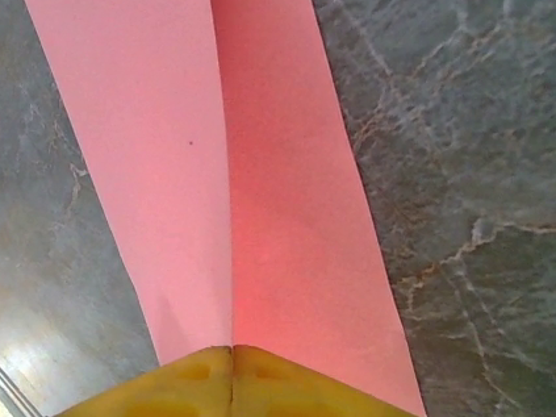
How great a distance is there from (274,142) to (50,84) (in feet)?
0.319

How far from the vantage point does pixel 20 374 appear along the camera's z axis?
17.42 inches

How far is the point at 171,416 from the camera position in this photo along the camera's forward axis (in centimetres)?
7.2

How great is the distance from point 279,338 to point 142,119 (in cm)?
6.1

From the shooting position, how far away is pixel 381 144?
0.078 m

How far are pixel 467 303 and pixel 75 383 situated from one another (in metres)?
0.272

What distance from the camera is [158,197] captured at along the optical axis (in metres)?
0.133

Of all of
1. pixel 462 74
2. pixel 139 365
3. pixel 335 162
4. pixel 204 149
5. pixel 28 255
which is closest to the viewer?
pixel 462 74

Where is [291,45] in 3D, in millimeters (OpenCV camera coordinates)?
(2, -26, 81)

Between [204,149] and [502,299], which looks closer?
[502,299]

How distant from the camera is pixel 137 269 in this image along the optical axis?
0.160 metres

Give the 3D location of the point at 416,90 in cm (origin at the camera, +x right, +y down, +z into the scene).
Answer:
(1.9, -1.6, 7.1)

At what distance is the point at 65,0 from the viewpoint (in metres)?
0.126

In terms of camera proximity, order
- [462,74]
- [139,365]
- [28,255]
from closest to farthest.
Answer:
[462,74]
[139,365]
[28,255]

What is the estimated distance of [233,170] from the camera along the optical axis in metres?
0.105

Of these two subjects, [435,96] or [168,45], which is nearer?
[435,96]

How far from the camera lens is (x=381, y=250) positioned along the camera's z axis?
87 mm

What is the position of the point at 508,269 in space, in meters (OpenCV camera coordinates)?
(0.031, 0.008, 0.073)

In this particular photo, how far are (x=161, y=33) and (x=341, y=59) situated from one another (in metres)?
0.045

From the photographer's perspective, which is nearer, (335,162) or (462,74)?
(462,74)

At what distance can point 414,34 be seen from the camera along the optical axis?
0.222ft

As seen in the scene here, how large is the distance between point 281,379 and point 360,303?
24 millimetres

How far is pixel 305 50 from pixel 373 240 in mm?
33
